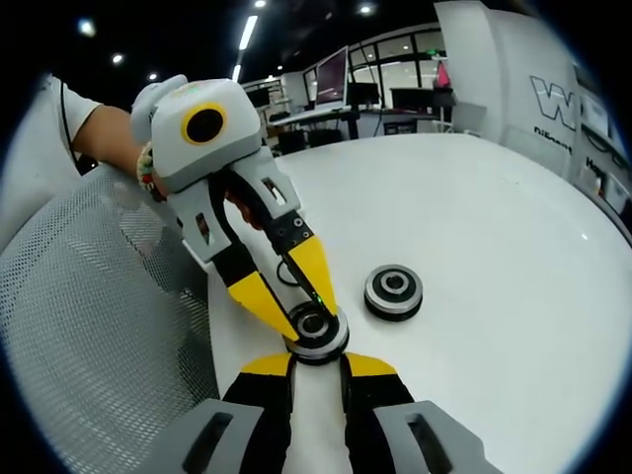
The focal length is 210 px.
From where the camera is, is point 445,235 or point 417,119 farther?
point 417,119

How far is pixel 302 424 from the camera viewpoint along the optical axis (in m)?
0.090

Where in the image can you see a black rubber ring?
[394, 309]

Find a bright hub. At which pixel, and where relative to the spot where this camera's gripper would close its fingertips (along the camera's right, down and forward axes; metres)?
[316, 331], offset (-0.005, -0.013, -0.006)

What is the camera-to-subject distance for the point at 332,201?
0.285 metres

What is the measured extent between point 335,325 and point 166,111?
0.525 ft

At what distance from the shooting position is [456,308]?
0.433 ft

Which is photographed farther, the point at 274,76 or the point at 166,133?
the point at 274,76

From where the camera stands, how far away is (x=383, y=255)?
7.46 inches

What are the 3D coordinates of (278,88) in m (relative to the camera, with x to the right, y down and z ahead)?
(-0.966, -3.923, 3.883)

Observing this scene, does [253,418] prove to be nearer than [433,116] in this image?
Yes

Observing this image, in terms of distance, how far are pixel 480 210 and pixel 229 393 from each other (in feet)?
1.086

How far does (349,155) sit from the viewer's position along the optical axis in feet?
1.532

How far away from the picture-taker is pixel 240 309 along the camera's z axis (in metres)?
0.163

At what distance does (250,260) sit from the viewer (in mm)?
115

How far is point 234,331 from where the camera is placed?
0.481ft

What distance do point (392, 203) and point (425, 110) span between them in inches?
110.05

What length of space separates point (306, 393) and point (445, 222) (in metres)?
0.228

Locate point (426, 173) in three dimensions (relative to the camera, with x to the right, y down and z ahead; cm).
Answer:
(20.3, -14.5, 33.8)
